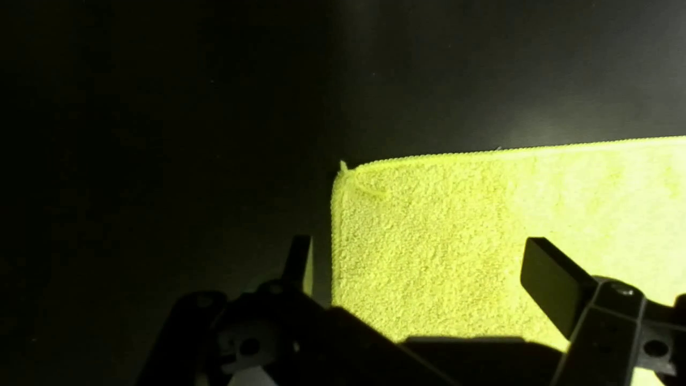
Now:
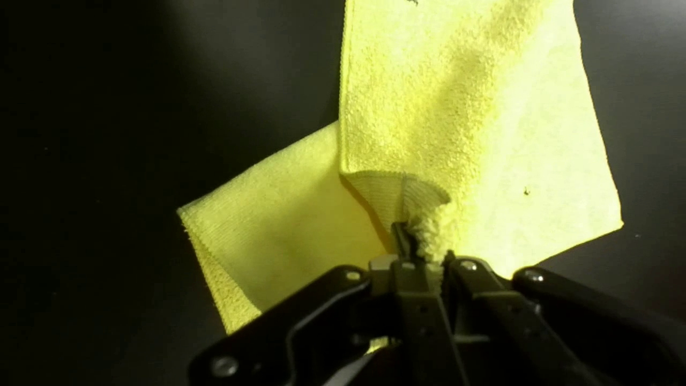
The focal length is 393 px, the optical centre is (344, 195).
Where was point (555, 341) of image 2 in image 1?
on the gripper
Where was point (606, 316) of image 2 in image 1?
on the gripper
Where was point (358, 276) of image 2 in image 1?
on the gripper
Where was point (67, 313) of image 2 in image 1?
out of view
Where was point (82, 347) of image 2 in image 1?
out of view
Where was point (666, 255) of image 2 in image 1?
out of view
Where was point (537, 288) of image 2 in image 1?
on the gripper
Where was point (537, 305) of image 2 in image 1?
on the gripper
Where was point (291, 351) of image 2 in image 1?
on the gripper
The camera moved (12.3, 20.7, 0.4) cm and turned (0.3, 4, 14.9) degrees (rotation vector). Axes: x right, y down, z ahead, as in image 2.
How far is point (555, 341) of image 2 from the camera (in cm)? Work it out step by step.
Same point in image 1: it moves with the camera, so can't triangulate
Estimated depth ≈ 8.7 cm
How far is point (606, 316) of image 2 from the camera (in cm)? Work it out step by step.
Same point in image 1: it moves with the camera, so can't triangulate
Estimated depth ≈ 10.1 cm
